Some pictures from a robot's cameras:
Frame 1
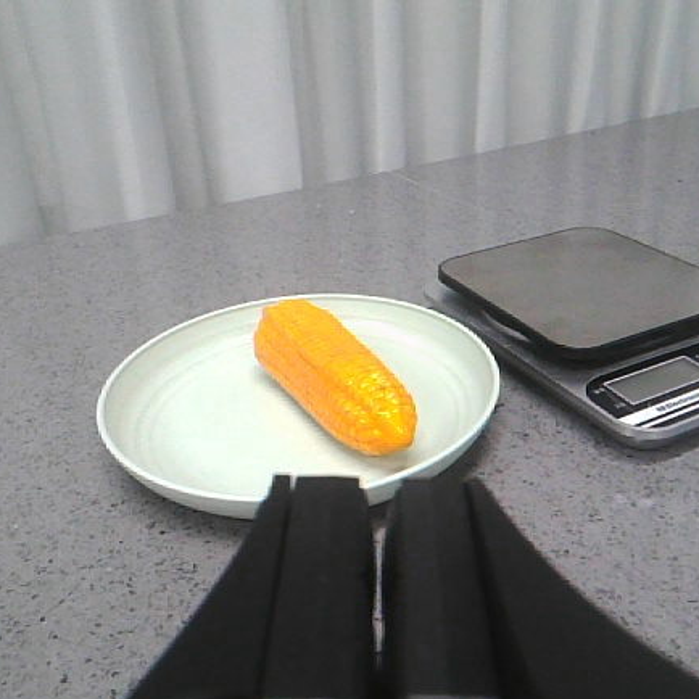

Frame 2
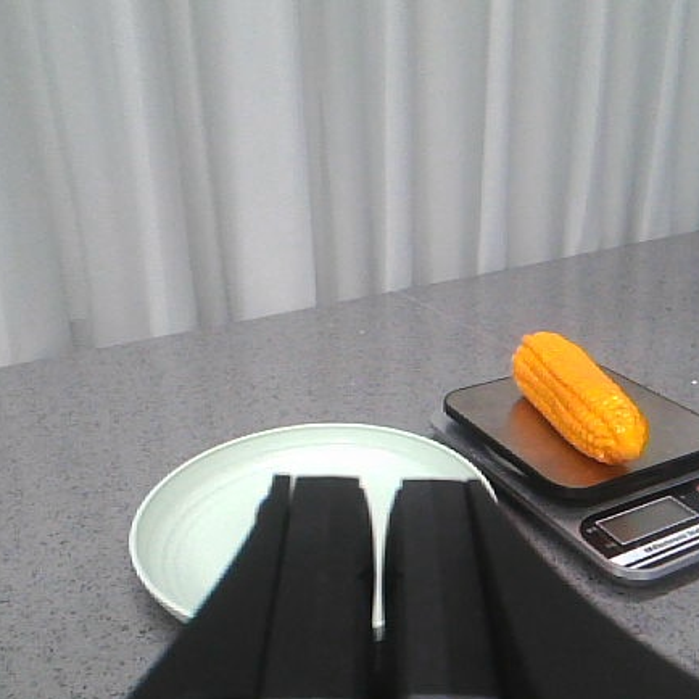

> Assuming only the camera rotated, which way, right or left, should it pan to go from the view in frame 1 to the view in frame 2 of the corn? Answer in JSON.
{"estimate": "left"}
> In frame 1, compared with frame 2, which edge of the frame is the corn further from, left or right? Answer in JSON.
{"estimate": "right"}
